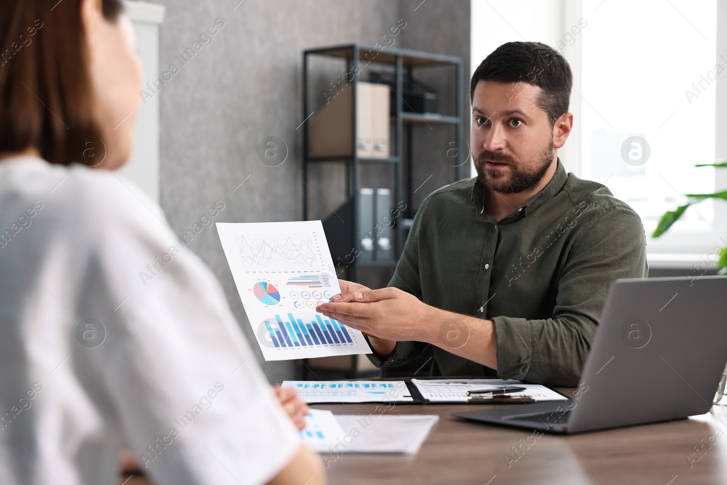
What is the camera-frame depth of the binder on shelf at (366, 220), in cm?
741.7
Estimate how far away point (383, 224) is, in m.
7.537
